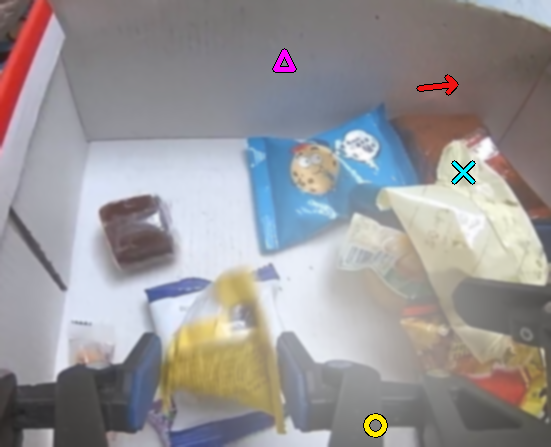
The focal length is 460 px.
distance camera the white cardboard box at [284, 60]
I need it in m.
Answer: 0.225 m
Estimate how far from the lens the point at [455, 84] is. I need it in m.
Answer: 0.241 m
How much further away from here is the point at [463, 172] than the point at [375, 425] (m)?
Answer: 0.113 m
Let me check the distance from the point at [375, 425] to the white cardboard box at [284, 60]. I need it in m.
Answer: 0.192 m
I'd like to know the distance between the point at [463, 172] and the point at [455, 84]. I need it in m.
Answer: 0.081 m
